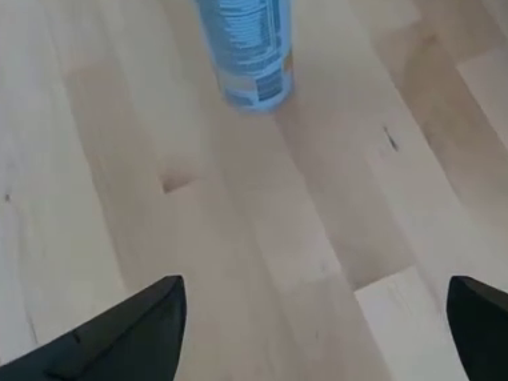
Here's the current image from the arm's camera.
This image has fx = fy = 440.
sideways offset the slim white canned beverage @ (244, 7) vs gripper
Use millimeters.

Left: 31 mm.

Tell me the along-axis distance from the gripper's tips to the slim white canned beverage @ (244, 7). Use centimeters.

15.6 cm.

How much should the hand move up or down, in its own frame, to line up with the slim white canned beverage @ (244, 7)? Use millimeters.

Up: 80 mm.

